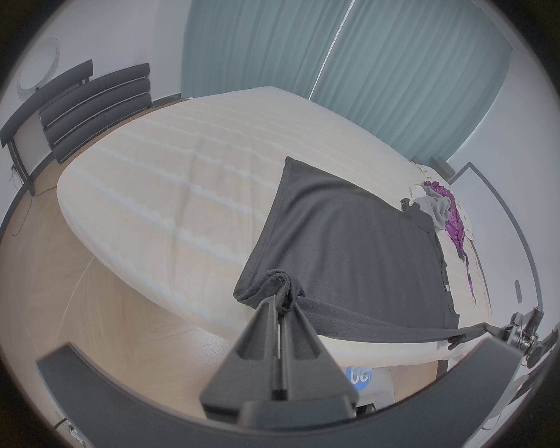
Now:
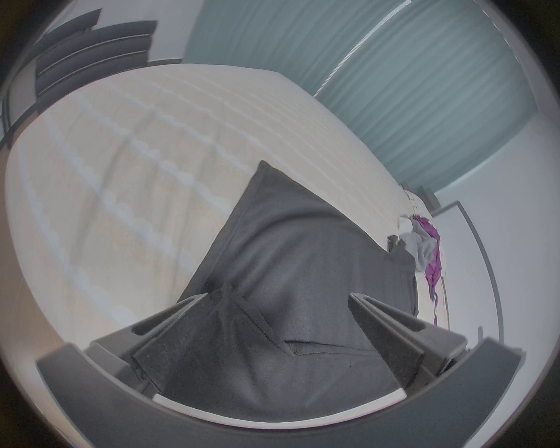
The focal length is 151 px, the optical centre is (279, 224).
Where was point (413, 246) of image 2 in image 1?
[428, 206]
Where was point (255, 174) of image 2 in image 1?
[285, 165]
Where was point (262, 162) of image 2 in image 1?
[287, 157]
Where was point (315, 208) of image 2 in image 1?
[332, 182]
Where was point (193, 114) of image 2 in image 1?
[229, 134]
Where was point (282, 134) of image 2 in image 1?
[294, 137]
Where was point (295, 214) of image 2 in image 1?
[318, 186]
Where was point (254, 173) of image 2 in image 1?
[284, 165]
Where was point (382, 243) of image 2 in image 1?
[395, 205]
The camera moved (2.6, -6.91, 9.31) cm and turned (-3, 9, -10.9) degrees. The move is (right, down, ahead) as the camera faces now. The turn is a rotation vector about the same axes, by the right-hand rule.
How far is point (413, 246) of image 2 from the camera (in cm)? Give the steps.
In image 1: (428, 206)
Lens distortion: too large to triangulate
Depth ≈ 44.6 cm
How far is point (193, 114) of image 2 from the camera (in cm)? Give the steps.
In image 1: (229, 134)
Lens distortion: too large to triangulate
Depth ≈ 21.5 cm
